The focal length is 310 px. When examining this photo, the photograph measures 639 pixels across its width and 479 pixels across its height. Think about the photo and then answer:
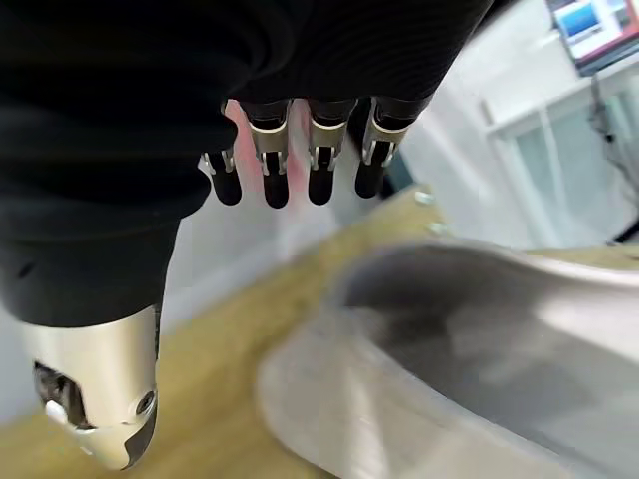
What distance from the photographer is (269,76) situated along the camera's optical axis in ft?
0.231

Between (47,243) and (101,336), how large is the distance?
0.89 inches

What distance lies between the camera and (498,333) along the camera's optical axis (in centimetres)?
24.1

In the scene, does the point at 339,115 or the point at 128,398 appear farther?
the point at 339,115

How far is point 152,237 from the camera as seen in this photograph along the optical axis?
64 millimetres

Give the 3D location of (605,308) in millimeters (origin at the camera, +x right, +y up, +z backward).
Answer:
(217, -39, -226)

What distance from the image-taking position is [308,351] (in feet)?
0.766

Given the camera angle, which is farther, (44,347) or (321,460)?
(321,460)

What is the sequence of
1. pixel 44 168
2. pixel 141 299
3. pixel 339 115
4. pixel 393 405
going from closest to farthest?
pixel 44 168 < pixel 141 299 < pixel 339 115 < pixel 393 405

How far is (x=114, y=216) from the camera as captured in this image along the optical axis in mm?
55

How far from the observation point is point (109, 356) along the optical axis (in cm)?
6.9

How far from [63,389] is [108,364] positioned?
0.034 ft

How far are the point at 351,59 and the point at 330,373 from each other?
0.621 feet

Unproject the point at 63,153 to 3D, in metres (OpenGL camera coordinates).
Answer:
(-0.036, 0.015, -0.047)

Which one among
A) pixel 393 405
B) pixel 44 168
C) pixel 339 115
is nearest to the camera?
pixel 44 168

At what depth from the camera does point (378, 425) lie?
18.0 cm

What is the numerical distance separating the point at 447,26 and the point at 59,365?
106 mm

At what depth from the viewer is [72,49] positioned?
40 mm

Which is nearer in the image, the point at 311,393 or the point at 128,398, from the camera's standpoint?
the point at 128,398

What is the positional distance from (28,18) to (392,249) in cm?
20.6

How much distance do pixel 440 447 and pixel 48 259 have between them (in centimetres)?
18.3

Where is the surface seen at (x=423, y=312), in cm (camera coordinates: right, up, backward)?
(9.2, -4.5, -24.4)

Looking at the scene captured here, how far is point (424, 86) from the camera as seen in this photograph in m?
0.082
